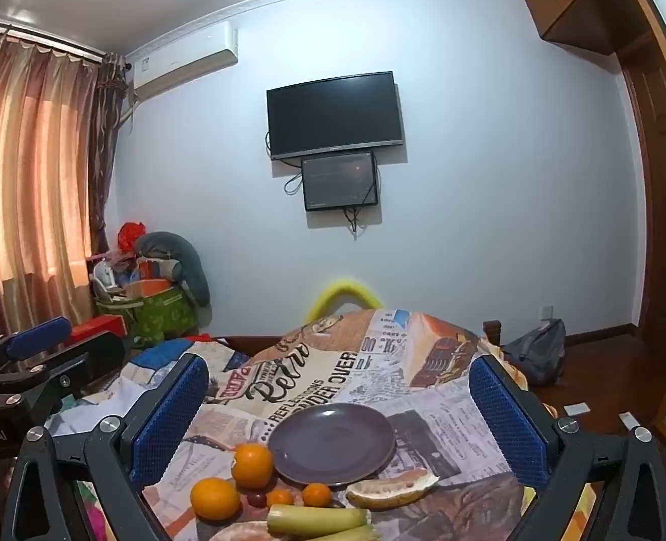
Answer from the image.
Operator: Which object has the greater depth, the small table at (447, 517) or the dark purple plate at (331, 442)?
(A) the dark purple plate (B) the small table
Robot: (A)
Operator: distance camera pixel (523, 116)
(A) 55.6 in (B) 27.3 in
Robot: (A)
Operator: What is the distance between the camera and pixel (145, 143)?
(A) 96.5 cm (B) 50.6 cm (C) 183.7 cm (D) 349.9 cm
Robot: (C)
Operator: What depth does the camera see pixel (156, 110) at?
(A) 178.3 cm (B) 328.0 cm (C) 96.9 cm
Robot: (A)
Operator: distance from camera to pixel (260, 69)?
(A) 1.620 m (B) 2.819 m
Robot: (A)
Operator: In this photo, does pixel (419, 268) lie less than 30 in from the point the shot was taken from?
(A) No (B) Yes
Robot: (A)
